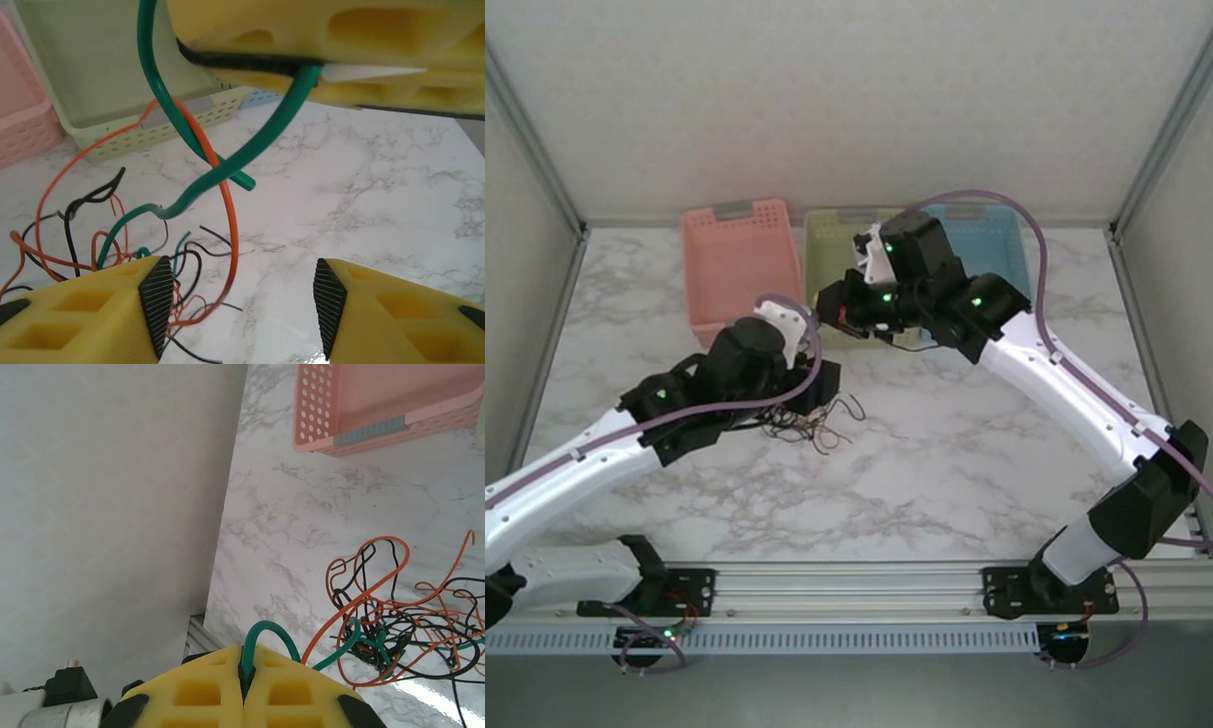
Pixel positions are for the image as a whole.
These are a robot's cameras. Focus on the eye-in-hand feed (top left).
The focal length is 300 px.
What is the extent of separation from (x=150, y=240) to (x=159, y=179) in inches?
2.92

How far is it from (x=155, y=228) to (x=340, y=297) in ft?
0.943

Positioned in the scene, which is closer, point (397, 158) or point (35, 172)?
point (35, 172)

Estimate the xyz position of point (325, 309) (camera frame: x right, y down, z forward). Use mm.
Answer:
(24, 37, 85)

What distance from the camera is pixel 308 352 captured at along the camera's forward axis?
0.324m

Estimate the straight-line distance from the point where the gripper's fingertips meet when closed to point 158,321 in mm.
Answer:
29

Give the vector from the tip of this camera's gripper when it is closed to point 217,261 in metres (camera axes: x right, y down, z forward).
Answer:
(-0.028, 0.061, 0.240)

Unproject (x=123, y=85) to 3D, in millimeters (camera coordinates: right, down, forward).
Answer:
(-154, -125, 386)

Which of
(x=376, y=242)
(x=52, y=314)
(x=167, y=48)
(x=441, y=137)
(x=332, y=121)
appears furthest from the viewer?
(x=441, y=137)

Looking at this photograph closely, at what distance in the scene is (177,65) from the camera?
0.422 m

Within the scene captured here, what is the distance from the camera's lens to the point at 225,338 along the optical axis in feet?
1.007

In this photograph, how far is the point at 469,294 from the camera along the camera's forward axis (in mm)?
411

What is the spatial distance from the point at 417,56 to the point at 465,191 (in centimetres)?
57.8

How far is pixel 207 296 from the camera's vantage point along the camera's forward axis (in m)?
0.318

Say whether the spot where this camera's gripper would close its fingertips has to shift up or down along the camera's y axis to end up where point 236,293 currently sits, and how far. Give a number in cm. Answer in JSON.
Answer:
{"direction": "down", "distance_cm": 9.5}

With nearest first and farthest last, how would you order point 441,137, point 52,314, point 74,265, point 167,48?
point 52,314 → point 74,265 → point 167,48 → point 441,137

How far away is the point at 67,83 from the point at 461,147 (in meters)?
0.641

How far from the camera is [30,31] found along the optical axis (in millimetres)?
339

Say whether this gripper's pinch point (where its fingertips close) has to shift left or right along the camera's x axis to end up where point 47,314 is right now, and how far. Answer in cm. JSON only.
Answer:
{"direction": "left", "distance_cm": 4.1}

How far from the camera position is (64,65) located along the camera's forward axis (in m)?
0.374

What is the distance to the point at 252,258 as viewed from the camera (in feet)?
1.143

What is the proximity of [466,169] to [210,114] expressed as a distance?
462 millimetres

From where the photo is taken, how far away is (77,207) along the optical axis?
0.317 meters

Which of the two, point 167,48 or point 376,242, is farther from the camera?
point 167,48

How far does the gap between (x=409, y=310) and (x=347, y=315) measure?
15mm

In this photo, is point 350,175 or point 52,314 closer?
point 52,314

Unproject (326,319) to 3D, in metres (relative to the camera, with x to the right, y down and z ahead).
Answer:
(0.024, 0.039, 0.083)
